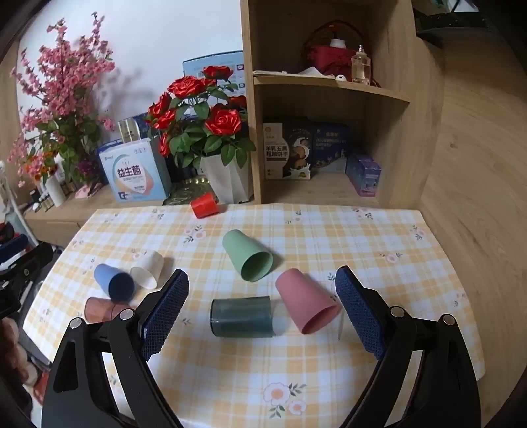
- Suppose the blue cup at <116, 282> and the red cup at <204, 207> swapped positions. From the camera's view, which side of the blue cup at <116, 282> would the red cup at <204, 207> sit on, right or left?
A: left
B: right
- A
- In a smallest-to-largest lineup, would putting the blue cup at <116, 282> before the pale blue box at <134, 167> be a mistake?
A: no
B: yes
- A
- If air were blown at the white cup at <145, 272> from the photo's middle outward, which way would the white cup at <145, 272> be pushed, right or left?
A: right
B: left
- B
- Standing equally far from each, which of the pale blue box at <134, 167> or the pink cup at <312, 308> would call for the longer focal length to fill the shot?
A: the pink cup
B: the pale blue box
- A
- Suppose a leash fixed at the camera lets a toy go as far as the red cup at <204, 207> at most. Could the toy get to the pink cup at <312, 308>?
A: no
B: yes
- B
